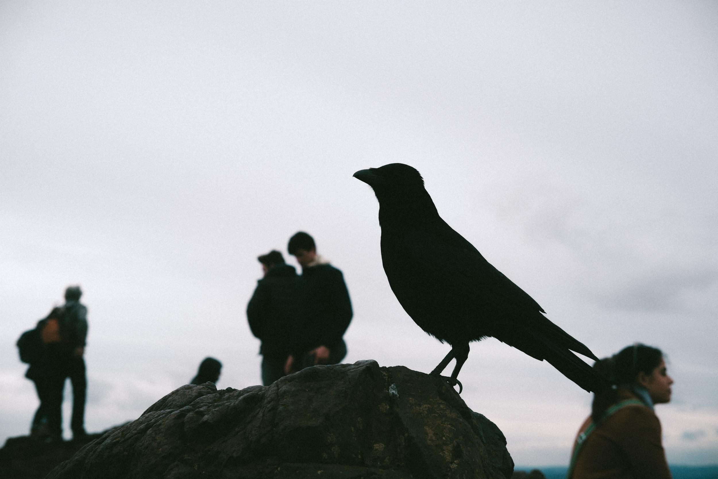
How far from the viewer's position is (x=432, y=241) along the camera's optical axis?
381cm

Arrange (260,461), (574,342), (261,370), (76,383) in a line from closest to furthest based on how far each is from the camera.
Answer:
(260,461) < (574,342) < (261,370) < (76,383)

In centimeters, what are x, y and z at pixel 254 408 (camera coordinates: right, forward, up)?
(-57, 307, -92)

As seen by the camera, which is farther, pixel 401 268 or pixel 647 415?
pixel 401 268

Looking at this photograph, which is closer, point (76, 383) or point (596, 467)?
point (596, 467)

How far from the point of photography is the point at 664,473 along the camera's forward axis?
9.41 ft

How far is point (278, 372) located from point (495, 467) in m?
3.10

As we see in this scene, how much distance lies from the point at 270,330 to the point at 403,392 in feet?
10.3

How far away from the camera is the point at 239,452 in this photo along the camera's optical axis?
9.24 feet

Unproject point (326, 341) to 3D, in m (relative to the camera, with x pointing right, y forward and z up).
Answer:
(-0.32, 5.49, -0.99)

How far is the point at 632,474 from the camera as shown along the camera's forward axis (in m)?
2.96

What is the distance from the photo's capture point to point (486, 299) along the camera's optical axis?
370cm

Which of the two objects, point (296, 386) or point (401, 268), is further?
point (401, 268)

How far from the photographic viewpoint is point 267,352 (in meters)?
6.06

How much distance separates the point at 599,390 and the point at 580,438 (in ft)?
1.10

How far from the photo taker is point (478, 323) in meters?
3.69

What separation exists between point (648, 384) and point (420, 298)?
1434 millimetres

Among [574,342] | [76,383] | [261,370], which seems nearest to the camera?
[574,342]

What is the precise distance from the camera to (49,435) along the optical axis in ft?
28.6

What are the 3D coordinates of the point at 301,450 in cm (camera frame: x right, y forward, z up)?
(-28, 278, -104)

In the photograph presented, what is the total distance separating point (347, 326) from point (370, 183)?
199 centimetres

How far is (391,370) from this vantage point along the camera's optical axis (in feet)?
10.8

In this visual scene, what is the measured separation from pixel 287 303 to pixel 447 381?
2890 millimetres
